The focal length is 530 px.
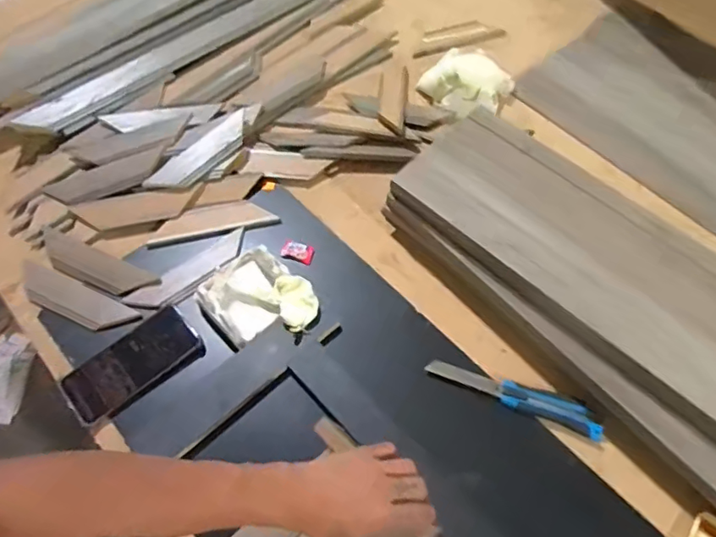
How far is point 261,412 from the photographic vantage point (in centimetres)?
64.5

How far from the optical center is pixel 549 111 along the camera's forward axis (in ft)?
3.033

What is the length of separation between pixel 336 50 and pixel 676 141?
586 millimetres

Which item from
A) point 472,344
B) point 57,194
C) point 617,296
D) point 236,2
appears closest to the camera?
point 617,296

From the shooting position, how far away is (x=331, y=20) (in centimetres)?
97.3

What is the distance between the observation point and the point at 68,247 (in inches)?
29.50

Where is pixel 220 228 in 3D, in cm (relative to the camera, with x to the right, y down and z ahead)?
(-19.9, -5.8, 76.8)

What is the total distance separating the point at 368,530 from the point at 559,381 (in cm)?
32.4

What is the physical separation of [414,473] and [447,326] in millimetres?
248

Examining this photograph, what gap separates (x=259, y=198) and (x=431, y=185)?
27.7 cm

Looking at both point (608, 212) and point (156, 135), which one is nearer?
point (608, 212)

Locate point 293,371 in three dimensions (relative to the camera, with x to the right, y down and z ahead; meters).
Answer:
(-0.081, 0.129, 0.667)

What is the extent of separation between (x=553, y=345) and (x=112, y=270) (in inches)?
23.28

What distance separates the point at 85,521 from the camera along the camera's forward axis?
0.393 metres

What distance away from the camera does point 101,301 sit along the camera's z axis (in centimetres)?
70.7

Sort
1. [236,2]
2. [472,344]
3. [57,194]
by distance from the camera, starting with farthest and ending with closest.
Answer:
1. [236,2]
2. [57,194]
3. [472,344]

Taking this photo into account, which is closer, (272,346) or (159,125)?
(272,346)

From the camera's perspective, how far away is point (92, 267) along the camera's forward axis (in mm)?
732

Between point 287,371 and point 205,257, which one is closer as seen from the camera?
point 287,371

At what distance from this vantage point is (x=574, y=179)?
2.218ft

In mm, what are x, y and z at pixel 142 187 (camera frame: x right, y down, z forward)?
(-314, -118, 775)

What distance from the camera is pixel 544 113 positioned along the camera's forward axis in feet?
3.004

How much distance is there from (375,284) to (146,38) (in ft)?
1.828
